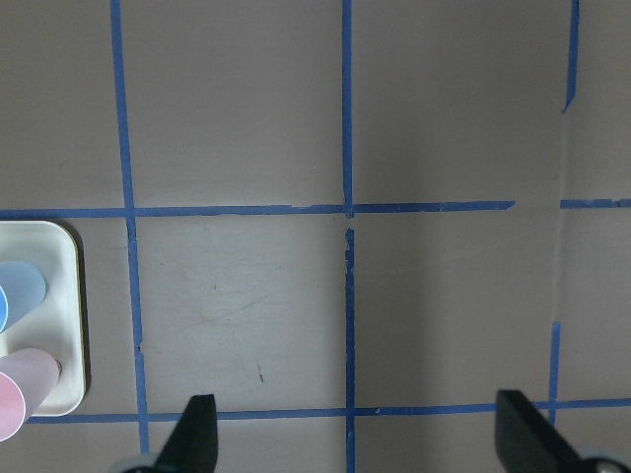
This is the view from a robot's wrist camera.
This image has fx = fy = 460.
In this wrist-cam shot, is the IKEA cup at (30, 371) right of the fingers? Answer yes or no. no
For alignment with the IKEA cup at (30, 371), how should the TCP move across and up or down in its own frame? 0.310 meters to the left / 0.114 meters down
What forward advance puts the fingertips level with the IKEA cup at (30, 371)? 0.293 meters
